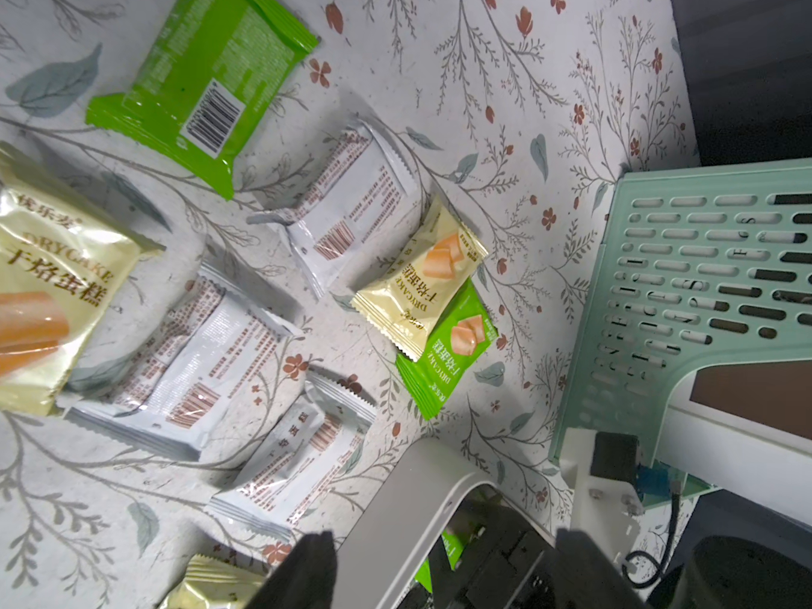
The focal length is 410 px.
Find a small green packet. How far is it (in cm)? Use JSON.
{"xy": [461, 337], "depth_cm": 27.2}
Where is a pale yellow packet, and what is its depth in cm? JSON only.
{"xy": [405, 302], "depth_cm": 23.5}
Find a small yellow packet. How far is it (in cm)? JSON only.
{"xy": [204, 603], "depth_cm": 19.5}
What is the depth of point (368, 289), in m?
0.227
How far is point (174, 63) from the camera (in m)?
0.156
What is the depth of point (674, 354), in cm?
31.6
